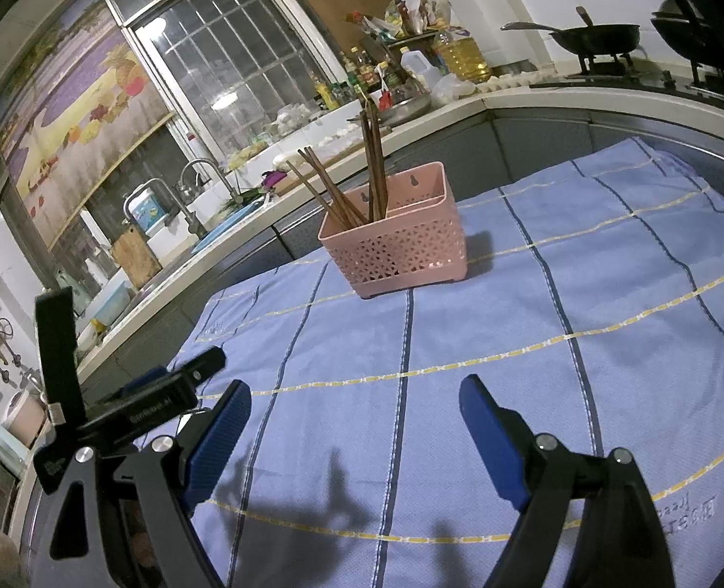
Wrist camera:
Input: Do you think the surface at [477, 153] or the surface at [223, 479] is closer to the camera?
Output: surface at [223, 479]
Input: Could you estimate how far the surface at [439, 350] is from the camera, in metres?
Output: 0.289
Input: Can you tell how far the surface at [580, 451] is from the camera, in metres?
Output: 0.151
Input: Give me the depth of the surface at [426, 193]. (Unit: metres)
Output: 0.379
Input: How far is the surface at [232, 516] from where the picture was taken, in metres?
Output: 0.235
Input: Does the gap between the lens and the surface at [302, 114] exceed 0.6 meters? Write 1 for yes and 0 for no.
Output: 1
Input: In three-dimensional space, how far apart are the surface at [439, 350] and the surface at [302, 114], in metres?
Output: 1.213
